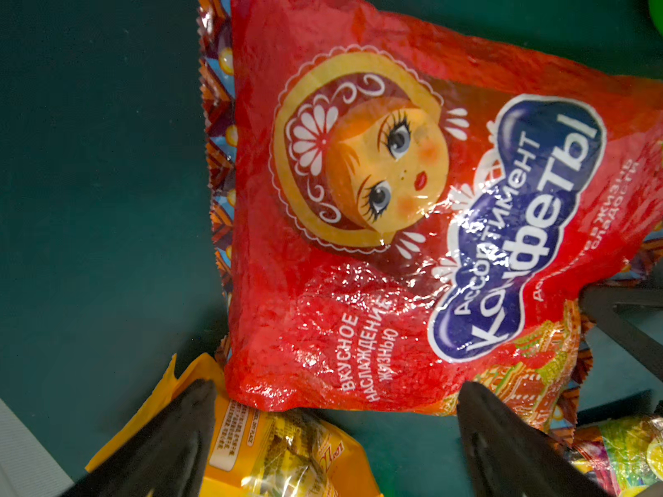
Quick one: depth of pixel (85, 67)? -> approximately 0.135 m
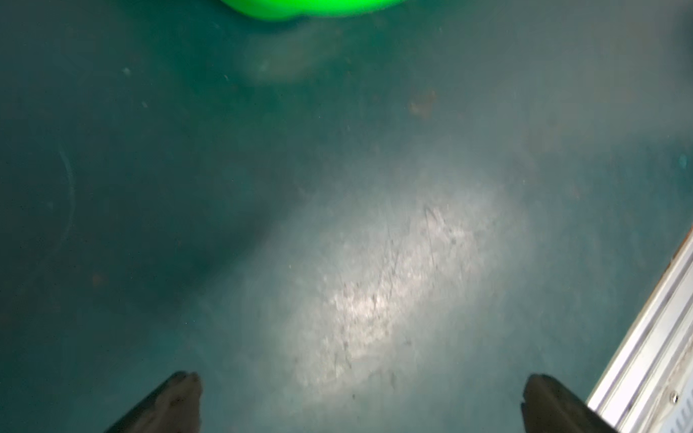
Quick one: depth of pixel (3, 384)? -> approximately 0.145 m
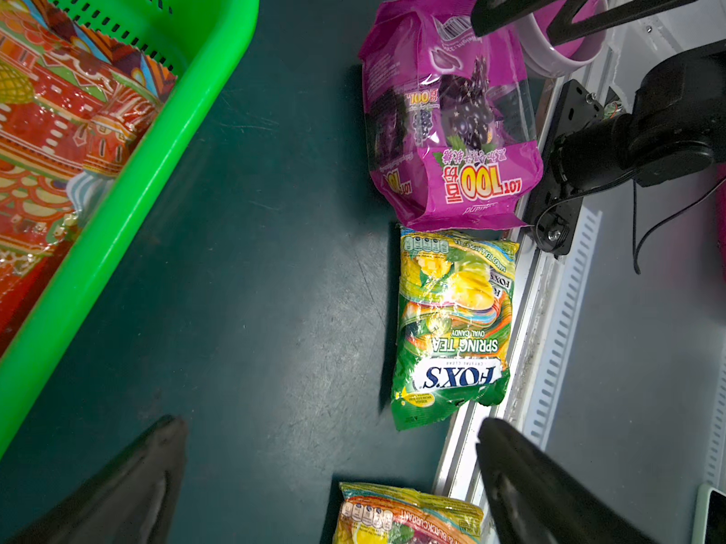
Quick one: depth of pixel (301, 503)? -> approximately 0.245 m
